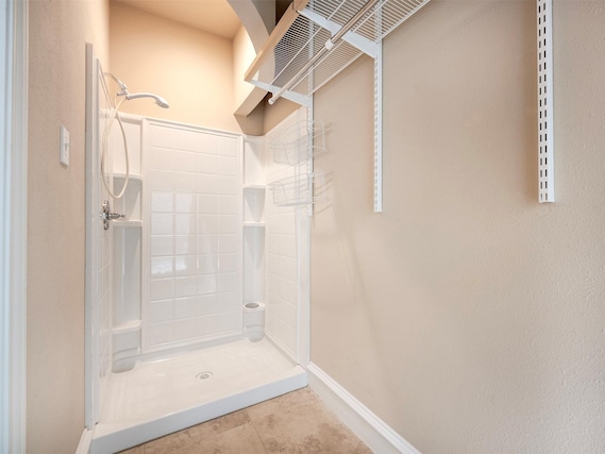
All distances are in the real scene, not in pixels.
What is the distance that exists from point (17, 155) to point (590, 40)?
1.43 metres

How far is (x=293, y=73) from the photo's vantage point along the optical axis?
65.0 inches

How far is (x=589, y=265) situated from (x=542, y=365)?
1.05 ft

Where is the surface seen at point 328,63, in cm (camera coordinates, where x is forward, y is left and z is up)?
(148, -14, 90)

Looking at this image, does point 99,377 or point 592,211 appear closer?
point 592,211

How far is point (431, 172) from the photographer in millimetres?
1082

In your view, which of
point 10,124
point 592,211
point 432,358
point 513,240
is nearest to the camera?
point 10,124

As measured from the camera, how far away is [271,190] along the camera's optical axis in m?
2.45

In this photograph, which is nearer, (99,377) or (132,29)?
(99,377)

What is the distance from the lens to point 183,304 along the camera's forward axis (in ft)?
7.45

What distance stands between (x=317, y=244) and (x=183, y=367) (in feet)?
4.63

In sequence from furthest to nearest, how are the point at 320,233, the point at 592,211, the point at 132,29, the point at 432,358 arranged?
the point at 132,29 > the point at 320,233 > the point at 432,358 > the point at 592,211

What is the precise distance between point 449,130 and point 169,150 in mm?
2051

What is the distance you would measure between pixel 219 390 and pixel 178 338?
78cm

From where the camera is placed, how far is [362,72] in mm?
1431

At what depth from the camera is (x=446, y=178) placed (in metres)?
1.03

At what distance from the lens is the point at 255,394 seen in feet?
5.50

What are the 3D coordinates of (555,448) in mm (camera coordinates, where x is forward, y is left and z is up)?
(753, -722, -630)

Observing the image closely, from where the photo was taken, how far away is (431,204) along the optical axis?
3.55 feet

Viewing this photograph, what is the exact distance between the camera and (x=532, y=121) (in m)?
0.79

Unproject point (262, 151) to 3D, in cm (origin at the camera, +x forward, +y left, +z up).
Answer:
(261, 39, 73)

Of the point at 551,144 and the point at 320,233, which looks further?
the point at 320,233

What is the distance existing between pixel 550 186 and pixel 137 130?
250 centimetres
